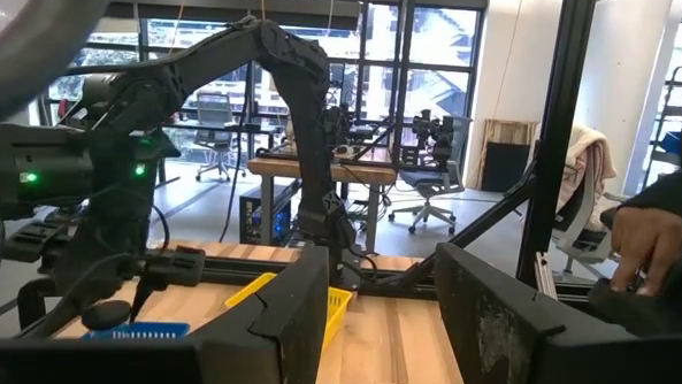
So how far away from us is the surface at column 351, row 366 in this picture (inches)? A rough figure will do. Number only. 19
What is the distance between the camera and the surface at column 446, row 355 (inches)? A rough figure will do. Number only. 20
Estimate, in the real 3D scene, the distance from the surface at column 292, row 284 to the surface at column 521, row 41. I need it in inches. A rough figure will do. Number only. 171
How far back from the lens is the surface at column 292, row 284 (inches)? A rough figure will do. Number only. 3
